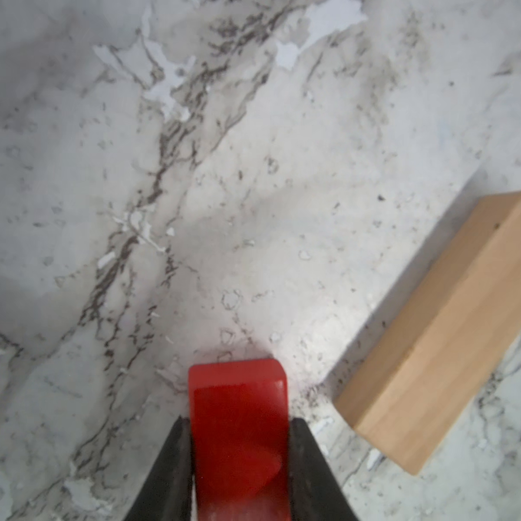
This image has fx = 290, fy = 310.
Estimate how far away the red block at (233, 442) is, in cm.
8.5
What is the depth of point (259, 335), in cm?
10.1
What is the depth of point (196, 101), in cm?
9.0
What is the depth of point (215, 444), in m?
0.084
